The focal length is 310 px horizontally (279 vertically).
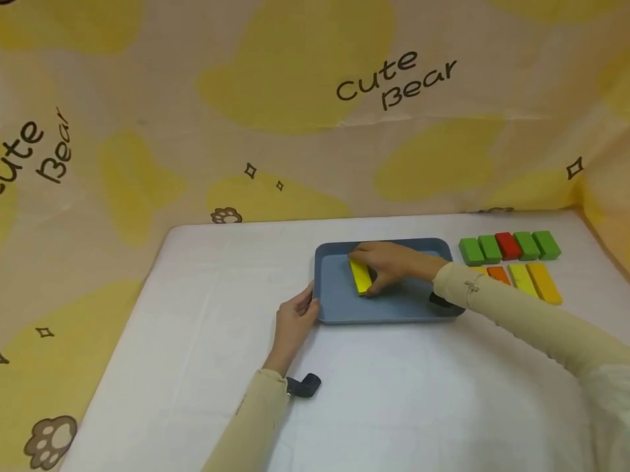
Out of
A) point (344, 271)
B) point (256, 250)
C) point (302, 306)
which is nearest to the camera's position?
point (302, 306)

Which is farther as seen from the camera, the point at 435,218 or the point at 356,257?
the point at 435,218

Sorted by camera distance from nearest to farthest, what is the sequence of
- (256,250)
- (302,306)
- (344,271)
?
1. (302,306)
2. (344,271)
3. (256,250)

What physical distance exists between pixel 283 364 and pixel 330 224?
0.370 m

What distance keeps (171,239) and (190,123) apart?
34.7 centimetres

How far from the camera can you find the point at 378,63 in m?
0.443

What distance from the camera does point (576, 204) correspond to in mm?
627

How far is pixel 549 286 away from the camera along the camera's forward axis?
1.820 feet

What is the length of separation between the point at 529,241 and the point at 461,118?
1.025 ft

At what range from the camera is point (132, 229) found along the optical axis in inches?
25.60

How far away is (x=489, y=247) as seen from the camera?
606 millimetres

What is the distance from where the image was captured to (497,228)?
638mm

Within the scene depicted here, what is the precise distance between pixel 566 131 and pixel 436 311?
41.3 centimetres

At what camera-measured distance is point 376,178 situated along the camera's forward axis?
63.0 centimetres

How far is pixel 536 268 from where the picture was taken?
0.579 metres

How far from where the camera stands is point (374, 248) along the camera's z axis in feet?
1.838

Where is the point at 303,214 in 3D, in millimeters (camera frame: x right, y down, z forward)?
(-28, -57, 751)

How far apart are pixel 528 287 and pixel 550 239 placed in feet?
0.425

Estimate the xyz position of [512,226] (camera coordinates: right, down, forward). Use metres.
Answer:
(0.419, -0.021, 0.634)

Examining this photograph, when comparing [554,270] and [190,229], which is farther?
[190,229]

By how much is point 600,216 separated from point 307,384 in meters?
0.653

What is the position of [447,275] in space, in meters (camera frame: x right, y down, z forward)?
(0.196, 0.065, 0.449)

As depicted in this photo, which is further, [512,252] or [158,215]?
[158,215]
